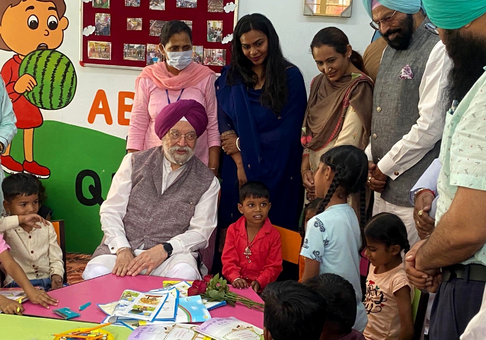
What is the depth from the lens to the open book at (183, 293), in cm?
210.2
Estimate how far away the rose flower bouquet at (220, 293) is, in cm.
204.8
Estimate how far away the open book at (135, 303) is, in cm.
193.9
